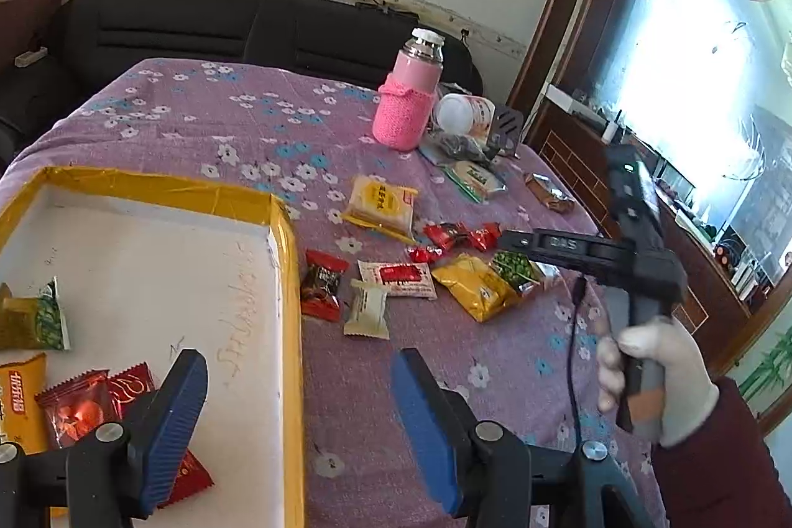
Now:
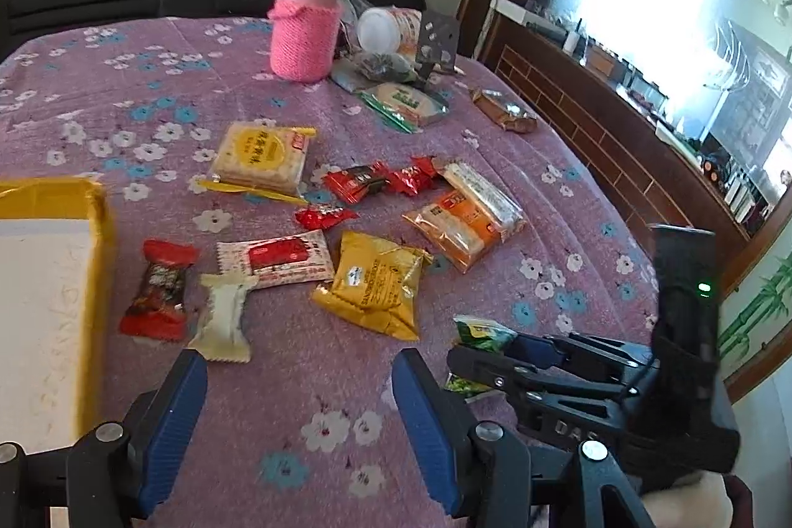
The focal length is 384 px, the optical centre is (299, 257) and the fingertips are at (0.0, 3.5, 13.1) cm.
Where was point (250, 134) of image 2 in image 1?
[373, 186]
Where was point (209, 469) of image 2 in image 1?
[358, 411]
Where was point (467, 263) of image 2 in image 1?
[520, 301]
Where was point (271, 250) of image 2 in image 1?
[396, 271]
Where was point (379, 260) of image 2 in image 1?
[471, 286]
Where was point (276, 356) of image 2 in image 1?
[401, 342]
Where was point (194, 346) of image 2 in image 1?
[351, 325]
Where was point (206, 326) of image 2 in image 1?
[360, 313]
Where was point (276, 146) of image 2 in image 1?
[393, 199]
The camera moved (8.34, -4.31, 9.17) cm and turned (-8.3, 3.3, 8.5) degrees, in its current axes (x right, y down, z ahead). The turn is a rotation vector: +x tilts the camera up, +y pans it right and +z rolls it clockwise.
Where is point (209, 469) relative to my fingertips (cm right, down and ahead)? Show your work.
Match in image 1: (358, 411)
Lens distortion: too large to triangulate
Estimated depth ≈ 16.4 cm
Right of the camera ≈ -4.4 cm
Down from the camera ≈ 10.4 cm
Offset = (right, down, depth) - fingertips = (-4.4, 10.4, 16.4) - (0.0, 3.5, 13.1) = (-4.4, 6.9, 3.3) cm
If I closed now, would that point be between the fingertips? no
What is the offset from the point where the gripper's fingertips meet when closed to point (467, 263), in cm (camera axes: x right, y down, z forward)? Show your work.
Match in image 1: (520, 301)
Lens distortion: large, but it mostly cancels out here
Without the rotation = (520, 301) rotated by (8.3, -3.3, -8.5) degrees = (491, 214)
Parallax in y = 214 - 263 = -49 px
Pixels from centre = 214 - 257 = -43 px
Depth = (focal length · move down - pixels from centre · move ahead) / parallax = (384 · (-4.31) - (-43) · 9.17) / (-49) = (-1655.04 - (-394.31)) / (-49) = -1260.73 / (-49) = 25.7 cm
Right of the camera ≈ 12.0 cm
Down from the camera ≈ 0.4 cm
Offset = (right, down, depth) - fingertips = (12.0, 0.4, 25.7) - (0.0, 3.5, 13.1) = (12.0, -3.1, 12.6) cm
If I closed now, would that point be between the fingertips? no
